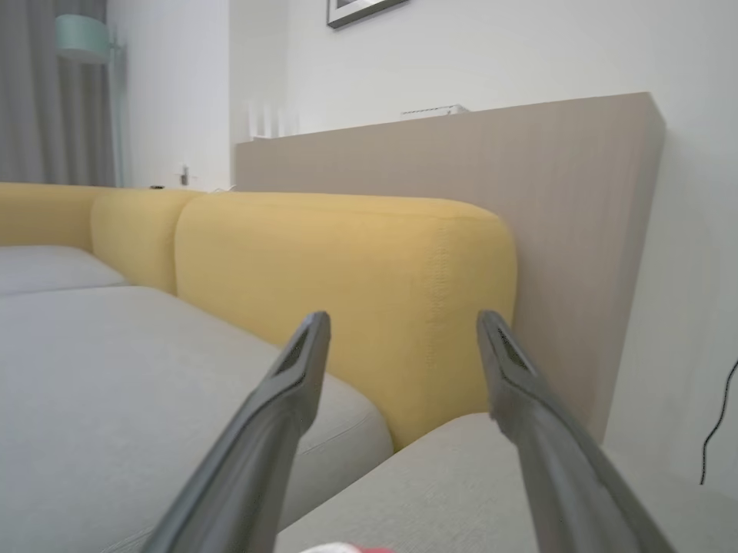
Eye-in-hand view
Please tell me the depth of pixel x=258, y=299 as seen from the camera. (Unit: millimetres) ~954 millimetres
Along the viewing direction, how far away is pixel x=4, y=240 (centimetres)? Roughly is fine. ~192 centimetres
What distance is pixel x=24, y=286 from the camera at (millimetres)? ~1194 millimetres
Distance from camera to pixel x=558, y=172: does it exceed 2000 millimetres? no
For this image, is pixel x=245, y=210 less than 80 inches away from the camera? yes
